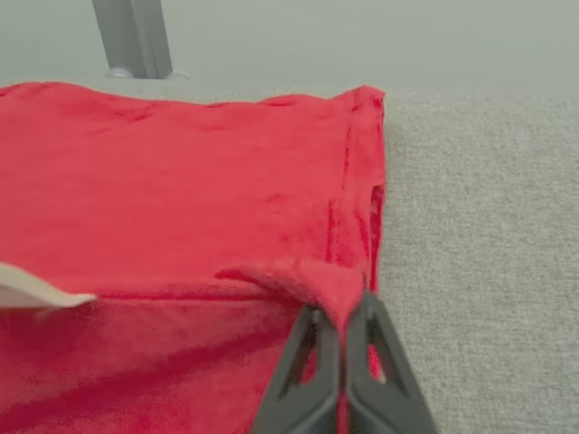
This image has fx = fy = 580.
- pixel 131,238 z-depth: 21.6 centimetres
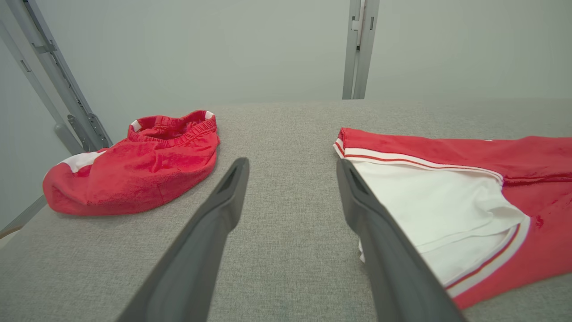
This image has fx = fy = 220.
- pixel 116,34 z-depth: 68.4 centimetres
